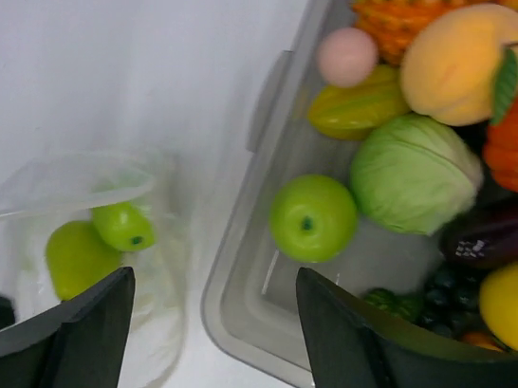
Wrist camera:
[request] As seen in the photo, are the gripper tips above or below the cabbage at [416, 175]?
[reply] Below.
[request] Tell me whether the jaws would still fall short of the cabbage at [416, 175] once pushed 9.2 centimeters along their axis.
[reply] Yes.
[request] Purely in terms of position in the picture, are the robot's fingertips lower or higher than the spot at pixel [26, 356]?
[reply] Higher.
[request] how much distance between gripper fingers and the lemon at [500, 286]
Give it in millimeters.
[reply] 251
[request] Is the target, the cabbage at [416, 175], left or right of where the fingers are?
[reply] right
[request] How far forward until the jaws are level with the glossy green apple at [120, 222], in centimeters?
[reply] 15
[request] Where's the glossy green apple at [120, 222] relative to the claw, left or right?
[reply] left
